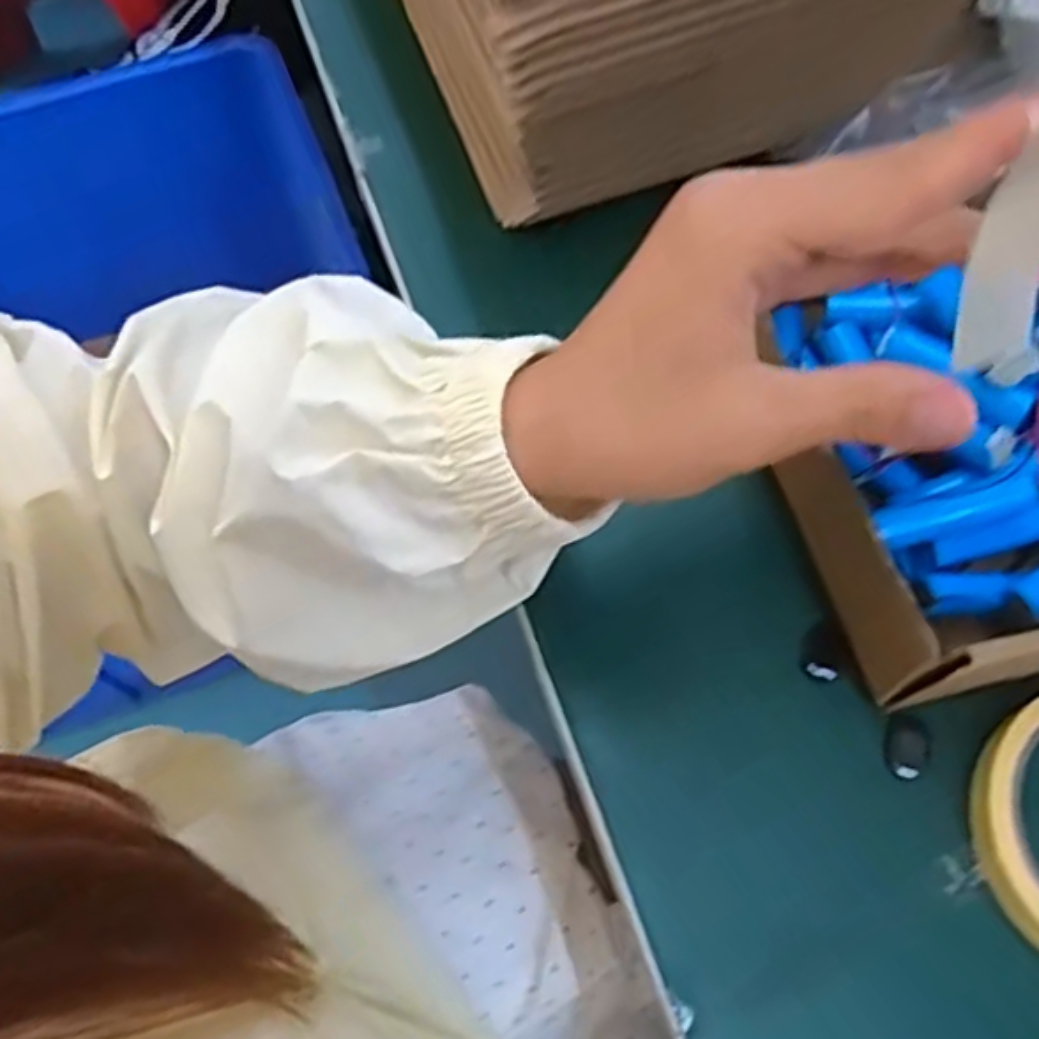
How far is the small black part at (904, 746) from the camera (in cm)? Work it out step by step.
Opposite edges: (906, 712), (906, 781)
Physical span ≈ 2.2 cm
Span in pixels = 781 - 712 = 69 px
Focal length ≈ 990 px
Depth = focal length × physical span / span in pixels = 990 × 2.2 / 69 = 31.6 cm
